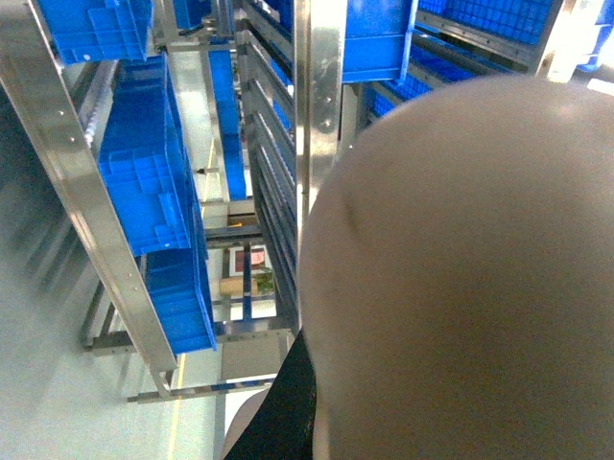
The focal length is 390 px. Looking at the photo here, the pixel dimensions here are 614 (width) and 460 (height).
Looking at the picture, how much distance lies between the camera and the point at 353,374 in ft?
0.208

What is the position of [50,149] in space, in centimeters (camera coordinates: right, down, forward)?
(-55.9, -18.9, 80.7)

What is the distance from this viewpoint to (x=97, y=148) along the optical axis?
91.4 centimetres

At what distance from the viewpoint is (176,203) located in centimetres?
102.9

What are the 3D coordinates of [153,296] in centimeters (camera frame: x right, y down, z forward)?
(-50.2, 17.7, 119.3)

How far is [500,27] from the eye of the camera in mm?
1071

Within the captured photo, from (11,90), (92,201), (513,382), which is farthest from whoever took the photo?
(92,201)

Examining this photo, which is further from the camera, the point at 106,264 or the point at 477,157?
the point at 106,264

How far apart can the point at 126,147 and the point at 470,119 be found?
1.040 meters

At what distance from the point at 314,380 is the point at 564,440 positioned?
0.141 feet

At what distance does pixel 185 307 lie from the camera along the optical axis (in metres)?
1.249

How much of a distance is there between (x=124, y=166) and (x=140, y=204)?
0.376ft

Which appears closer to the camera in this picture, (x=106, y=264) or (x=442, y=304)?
(x=442, y=304)

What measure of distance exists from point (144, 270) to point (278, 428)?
4.249 ft

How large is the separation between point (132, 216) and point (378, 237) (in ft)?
3.576

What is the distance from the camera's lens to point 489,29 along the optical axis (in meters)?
1.104

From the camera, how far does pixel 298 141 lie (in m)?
0.877

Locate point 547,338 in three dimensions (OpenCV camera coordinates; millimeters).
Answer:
(31, 13, 51)

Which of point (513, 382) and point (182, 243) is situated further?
point (182, 243)

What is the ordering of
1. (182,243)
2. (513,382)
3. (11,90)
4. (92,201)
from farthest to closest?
(182,243) → (92,201) → (11,90) → (513,382)

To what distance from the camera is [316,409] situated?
74 mm

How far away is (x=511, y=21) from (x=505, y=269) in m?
1.248

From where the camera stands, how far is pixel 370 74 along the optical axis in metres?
0.847
